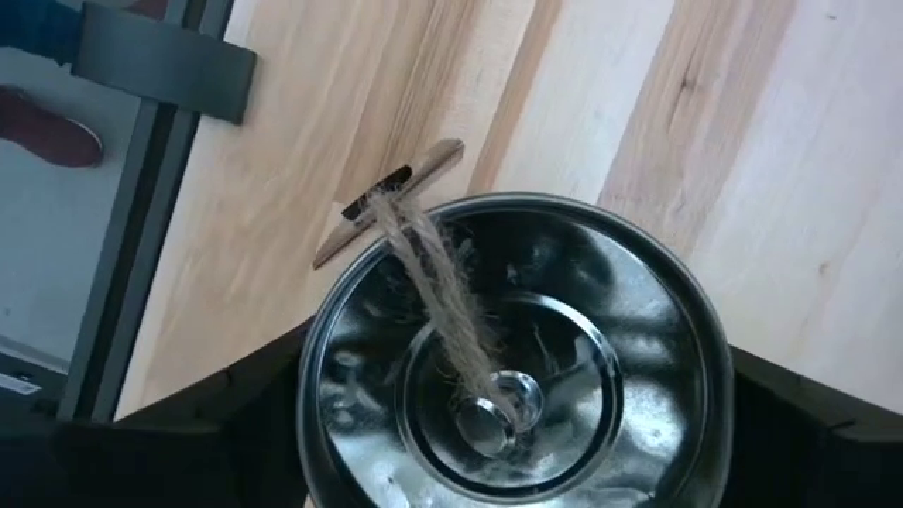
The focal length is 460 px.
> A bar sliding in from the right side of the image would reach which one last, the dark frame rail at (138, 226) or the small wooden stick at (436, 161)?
the dark frame rail
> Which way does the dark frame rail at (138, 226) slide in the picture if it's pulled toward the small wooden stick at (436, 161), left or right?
right
